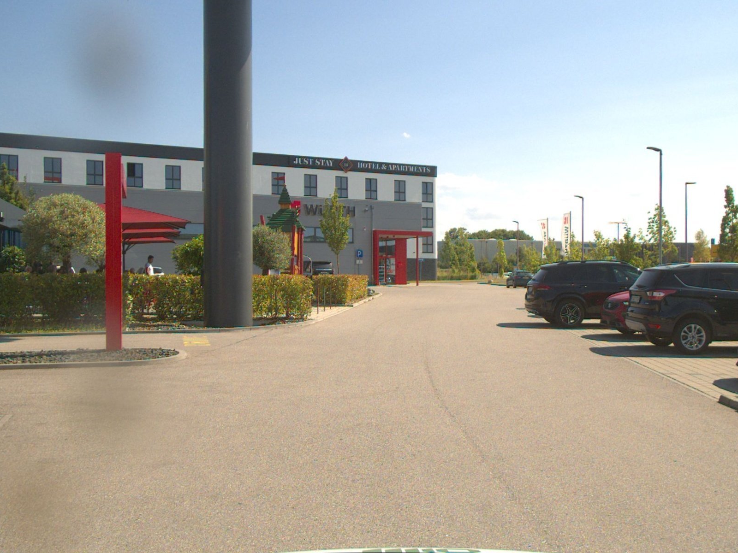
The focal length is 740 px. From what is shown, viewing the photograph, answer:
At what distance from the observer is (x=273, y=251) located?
27.2 meters

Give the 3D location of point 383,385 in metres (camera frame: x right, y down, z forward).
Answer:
(0.19, 1.40, 9.98)

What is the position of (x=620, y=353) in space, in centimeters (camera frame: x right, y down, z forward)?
(479, 140, 1413)

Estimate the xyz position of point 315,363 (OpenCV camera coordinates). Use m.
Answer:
(-0.86, 1.35, 12.13)

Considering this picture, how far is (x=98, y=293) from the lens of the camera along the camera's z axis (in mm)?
17869

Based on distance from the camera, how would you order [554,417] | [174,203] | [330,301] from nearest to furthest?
[554,417], [330,301], [174,203]

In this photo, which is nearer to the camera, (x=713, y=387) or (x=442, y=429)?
(x=442, y=429)

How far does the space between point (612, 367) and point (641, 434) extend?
5.14m

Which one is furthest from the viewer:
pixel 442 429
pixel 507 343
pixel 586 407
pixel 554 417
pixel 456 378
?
pixel 507 343

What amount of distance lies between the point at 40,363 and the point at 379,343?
21.0 feet

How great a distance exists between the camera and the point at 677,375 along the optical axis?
11.2 meters

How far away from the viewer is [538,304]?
20.6 meters

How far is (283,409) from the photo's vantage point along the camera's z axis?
8.20 m

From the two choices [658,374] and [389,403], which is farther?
[658,374]

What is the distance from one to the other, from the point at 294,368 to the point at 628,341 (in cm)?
839

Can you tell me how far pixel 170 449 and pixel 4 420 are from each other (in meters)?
2.30

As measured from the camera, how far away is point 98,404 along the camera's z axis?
28.0ft

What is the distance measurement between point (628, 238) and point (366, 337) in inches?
1578

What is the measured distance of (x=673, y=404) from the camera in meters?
8.76

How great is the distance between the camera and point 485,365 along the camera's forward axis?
1224cm

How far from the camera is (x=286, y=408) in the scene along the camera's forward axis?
8.21 metres

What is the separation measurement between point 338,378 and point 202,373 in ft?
6.43

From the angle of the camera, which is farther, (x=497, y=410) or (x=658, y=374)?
(x=658, y=374)
